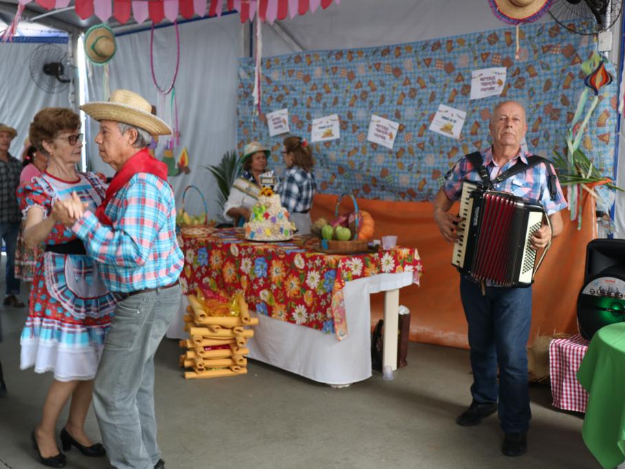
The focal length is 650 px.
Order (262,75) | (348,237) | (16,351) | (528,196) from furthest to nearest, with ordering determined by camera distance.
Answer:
(262,75) → (16,351) → (348,237) → (528,196)

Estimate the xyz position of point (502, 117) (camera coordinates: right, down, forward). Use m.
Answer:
(0.93, -0.57, 3.16)

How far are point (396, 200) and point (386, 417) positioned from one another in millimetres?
2307

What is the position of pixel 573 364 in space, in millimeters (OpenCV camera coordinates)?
(1455, 724, 3612)

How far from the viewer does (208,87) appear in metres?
7.11

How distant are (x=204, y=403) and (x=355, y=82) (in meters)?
3.12

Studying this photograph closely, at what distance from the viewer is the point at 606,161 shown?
4.28 metres

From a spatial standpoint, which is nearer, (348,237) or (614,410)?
(614,410)

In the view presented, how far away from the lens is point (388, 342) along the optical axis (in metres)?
4.21

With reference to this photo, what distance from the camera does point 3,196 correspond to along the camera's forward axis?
6132mm

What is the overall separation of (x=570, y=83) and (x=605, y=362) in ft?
8.59

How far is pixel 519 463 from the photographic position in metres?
3.07

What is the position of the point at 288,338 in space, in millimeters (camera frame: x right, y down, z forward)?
(-157, 676, 4210)

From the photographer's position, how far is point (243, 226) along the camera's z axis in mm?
5223

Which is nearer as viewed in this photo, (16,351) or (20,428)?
(20,428)

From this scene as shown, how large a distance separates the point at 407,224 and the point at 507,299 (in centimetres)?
220

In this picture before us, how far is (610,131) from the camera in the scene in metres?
4.25

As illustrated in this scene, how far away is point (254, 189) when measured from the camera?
5196 mm

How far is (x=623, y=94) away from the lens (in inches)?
163

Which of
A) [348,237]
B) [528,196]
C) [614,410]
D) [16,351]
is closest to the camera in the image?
[614,410]

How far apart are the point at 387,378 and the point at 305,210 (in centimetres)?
160

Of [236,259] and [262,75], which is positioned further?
[262,75]

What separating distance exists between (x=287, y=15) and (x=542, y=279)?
130 inches
